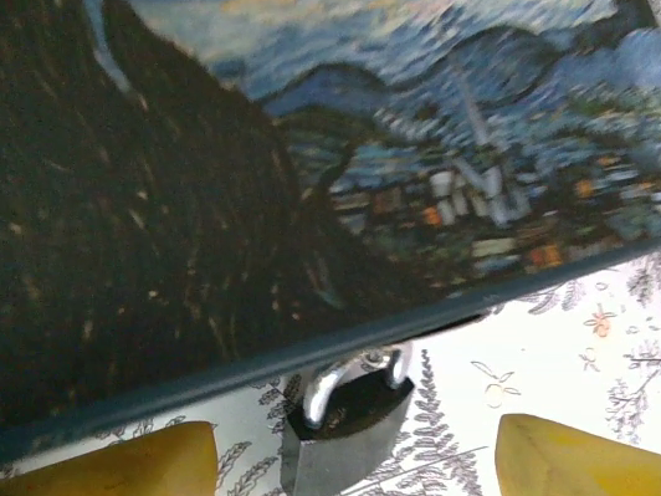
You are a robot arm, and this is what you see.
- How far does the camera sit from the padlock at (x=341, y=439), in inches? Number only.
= 4.1
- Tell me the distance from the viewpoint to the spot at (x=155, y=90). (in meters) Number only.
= 0.060
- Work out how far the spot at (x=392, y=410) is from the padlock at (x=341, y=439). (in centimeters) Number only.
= 1.4
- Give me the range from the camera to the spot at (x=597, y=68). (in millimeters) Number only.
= 98
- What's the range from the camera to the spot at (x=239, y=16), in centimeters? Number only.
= 6.6
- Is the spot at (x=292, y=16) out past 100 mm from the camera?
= No.
